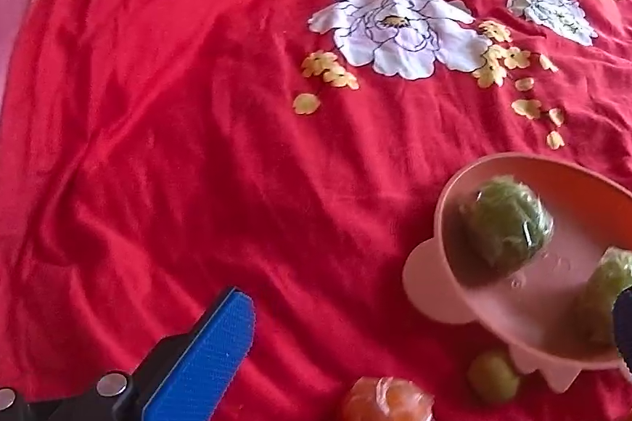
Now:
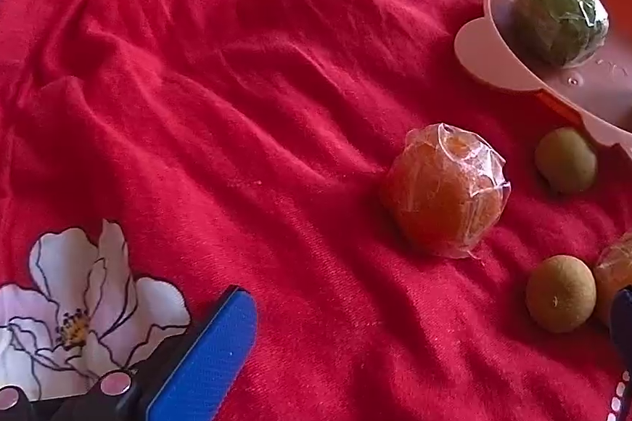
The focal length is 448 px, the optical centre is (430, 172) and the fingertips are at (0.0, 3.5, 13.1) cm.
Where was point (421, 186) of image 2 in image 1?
out of view
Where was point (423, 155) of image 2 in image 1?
[364, 409]
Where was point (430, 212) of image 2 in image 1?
out of view
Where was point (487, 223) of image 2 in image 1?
out of view
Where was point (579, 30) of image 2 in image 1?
[521, 250]
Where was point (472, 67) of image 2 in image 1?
[416, 301]
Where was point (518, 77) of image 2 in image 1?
[456, 310]
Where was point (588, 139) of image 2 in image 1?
[513, 368]
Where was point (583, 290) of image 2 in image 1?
out of view
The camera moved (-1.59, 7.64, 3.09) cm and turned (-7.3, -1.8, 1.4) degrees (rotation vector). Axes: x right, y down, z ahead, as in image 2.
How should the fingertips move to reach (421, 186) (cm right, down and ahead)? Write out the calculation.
Same point in image 1: out of view, so can't triangulate
Depth by eye ≈ 13.4 cm
Right of the camera = (x - centre x) × depth / focal length = (421 - 430) × 13.4 / 448 = -0.3 cm
Down from the camera = (y - centre y) × depth / focal length = (186 - 172) × 13.4 / 448 = 0.4 cm
Offset = (right, down, depth) - fingertips = (-0.3, 0.4, 13.4) - (0.0, 3.5, 13.1) = (-0.3, -3.1, 0.3) cm
Between the fingers? no
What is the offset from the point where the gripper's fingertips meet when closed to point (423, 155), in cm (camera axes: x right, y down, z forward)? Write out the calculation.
Same point in image 1: (364, 409)
Lens distortion: too large to triangulate
Depth by eye ≈ 13.6 cm
Right of the camera = (x - centre x) × depth / focal length = (423 - 430) × 13.6 / 448 = -0.2 cm
Down from the camera = (y - centre y) × depth / focal length = (155 - 172) × 13.6 / 448 = -0.5 cm
Offset = (right, down, depth) - fingertips = (-0.2, -0.5, 13.6) - (0.0, 3.5, 13.1) = (-0.2, -4.0, 0.5) cm
Between the fingers? no
